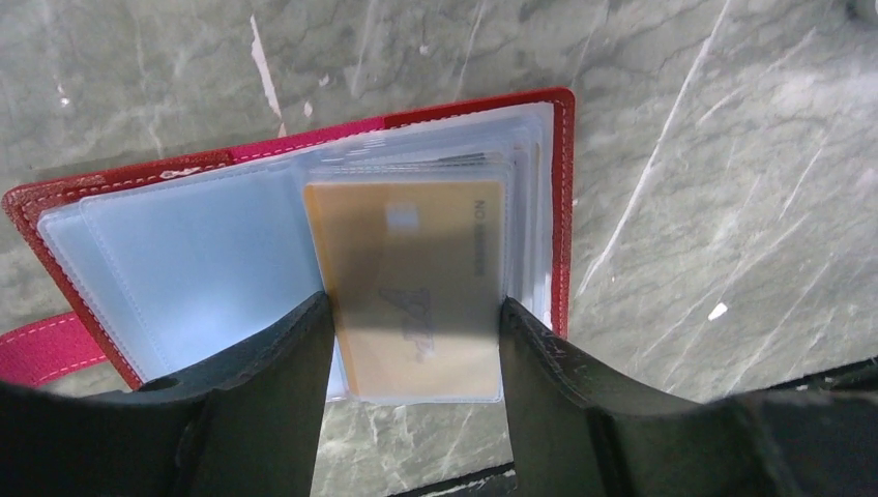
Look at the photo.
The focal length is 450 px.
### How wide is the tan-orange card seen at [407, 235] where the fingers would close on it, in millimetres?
52 mm

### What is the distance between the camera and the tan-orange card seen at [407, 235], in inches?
4.9 in

